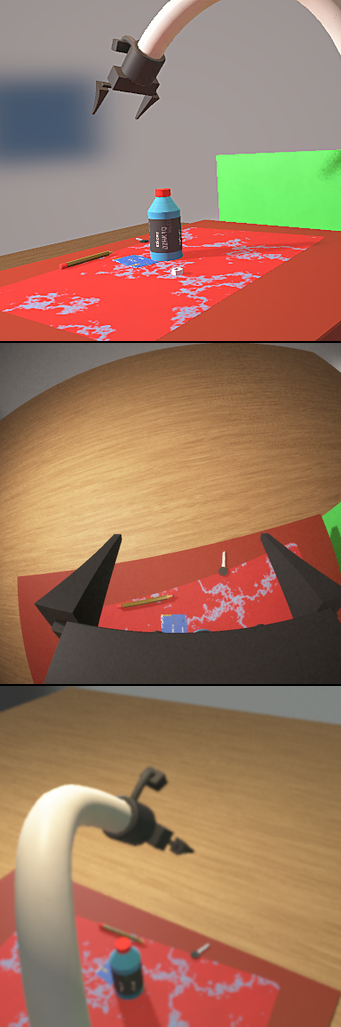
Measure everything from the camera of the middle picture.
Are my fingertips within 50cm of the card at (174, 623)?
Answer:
yep
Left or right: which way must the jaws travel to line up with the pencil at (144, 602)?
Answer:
left
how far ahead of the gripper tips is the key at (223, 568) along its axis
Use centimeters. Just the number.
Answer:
18.3
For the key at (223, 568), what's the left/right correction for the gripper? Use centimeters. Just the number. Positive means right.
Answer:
8.2
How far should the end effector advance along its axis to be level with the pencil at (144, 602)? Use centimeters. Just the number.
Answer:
13.8
